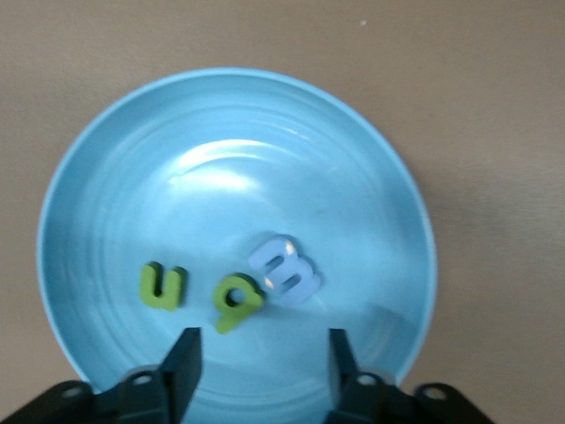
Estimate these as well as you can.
Now find how far the point at <294, 384> is from the point at <498, 269>. Measure in inches. A rough figure will do.
5
Could you estimate how far the point at <9, 154> is from the camera? Measure in inches. A rough figure will do.
8
Depth of the point at <518, 109> from the viewer? Measure in inches. A rough figure will do.
7
How far does the camera sit from the point at <24, 89>? Measure in inches. A rough figure will do.
8
Tell me the distance from the viewpoint to the point at <498, 269>. Measure in inches. A rough figure will do.
8
So how far away from us is the point at <557, 373> in this picture? Measure in inches. A rough figure will do.
8
